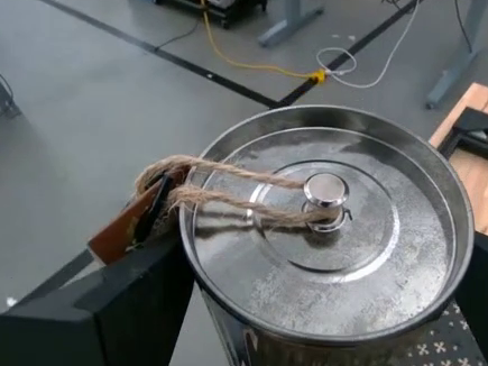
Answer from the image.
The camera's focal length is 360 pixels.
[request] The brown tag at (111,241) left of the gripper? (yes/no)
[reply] Yes.
